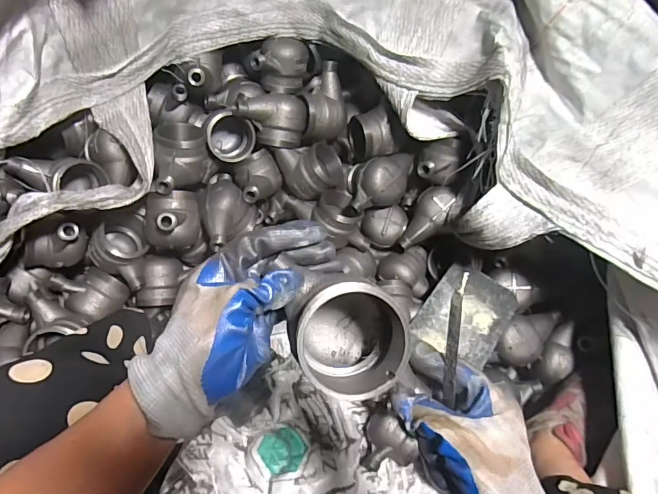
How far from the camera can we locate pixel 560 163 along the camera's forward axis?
1.881 feet

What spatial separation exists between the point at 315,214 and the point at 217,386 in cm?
47.9

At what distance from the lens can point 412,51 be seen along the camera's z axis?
0.646 meters

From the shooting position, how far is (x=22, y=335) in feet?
1.911

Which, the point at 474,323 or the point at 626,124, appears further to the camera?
the point at 474,323

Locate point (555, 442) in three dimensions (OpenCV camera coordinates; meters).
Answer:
(0.306, 0.266, 0.612)

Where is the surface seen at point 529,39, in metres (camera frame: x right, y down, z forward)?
(0.274, -0.285, 0.617)

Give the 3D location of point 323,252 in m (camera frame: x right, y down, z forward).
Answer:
(-0.005, 0.004, 0.334)

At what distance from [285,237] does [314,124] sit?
0.436m

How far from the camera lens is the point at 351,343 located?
1.205 feet

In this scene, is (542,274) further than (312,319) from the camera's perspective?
Yes

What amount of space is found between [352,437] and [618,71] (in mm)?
656

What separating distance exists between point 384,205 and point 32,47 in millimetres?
549

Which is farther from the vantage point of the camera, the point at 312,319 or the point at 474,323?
the point at 474,323

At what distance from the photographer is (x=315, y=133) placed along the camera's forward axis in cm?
72.3

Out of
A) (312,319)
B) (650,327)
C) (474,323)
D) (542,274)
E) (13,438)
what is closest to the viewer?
(13,438)

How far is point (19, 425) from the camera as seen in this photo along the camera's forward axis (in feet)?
0.866

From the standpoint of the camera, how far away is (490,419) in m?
0.307

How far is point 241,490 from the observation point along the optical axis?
2.222 feet

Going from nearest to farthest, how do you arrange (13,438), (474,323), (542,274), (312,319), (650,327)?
(13,438)
(312,319)
(650,327)
(474,323)
(542,274)

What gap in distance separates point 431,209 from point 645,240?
284 millimetres

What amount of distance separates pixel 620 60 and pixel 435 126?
0.772ft

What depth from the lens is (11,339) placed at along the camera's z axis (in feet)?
1.876
